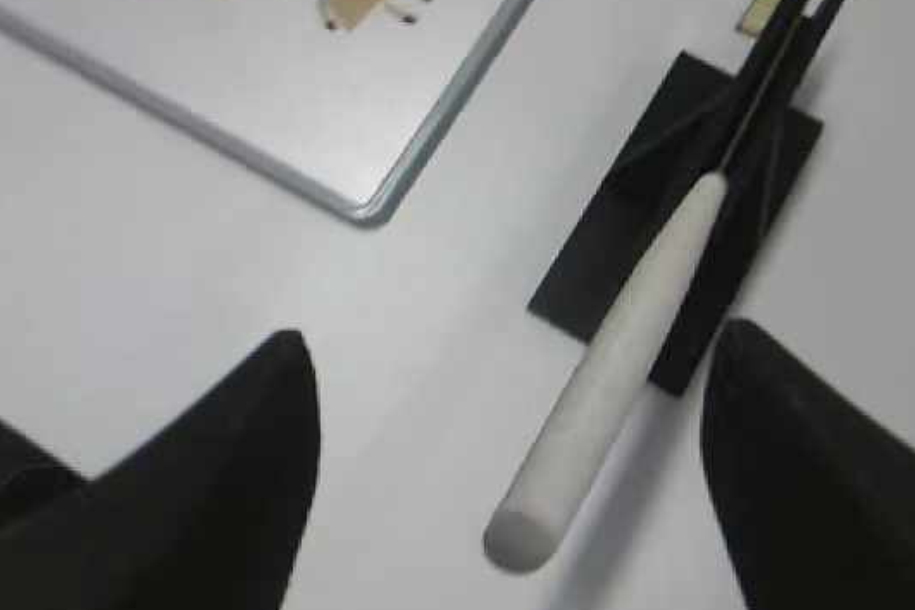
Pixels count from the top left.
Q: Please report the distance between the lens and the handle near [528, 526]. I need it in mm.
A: About 224 millimetres.
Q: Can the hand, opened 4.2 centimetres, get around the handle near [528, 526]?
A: Yep.
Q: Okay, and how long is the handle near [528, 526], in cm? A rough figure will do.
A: About 14 centimetres.
